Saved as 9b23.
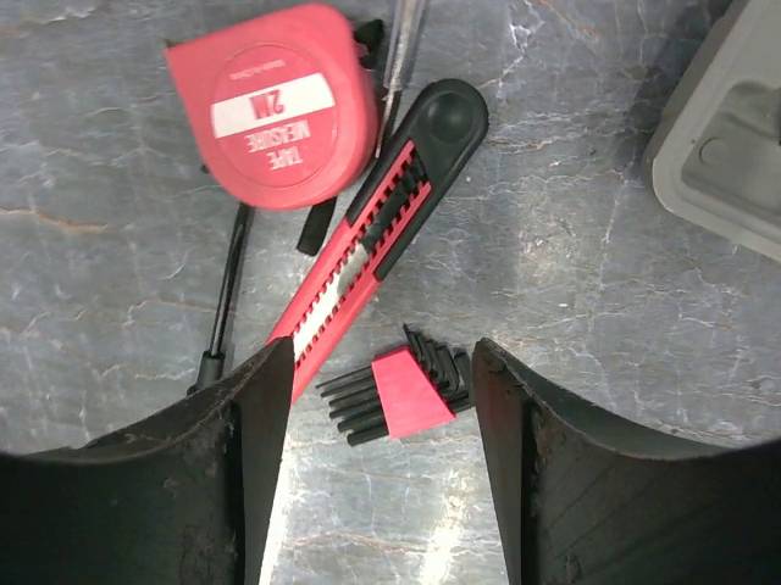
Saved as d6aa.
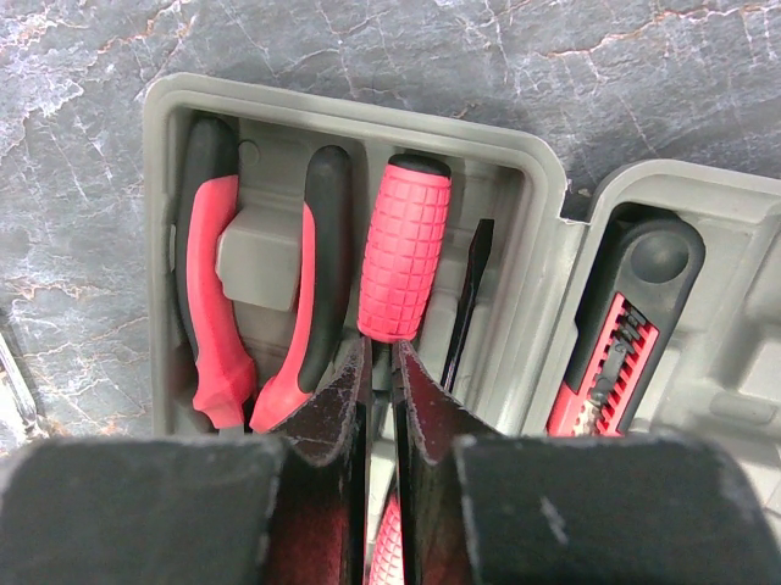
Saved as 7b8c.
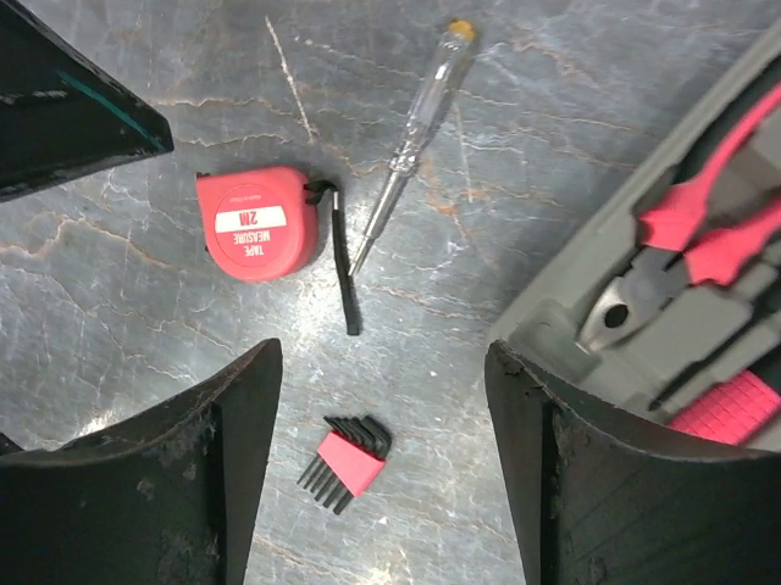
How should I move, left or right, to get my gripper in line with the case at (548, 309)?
Right, as far as I can tell.
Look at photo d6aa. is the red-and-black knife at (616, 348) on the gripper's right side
Yes
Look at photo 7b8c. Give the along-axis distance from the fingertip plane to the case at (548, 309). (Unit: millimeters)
52 millimetres forward.
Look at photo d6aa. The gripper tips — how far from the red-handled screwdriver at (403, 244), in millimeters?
The gap is 35 millimetres.
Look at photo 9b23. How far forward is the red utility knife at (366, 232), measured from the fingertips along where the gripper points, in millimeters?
Estimated 39 millimetres.
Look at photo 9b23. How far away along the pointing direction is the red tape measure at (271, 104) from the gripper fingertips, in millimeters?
Approximately 57 millimetres.
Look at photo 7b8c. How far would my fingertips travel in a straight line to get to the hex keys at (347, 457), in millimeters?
Close to 144 millimetres.
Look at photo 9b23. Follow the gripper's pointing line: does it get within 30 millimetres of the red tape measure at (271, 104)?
No
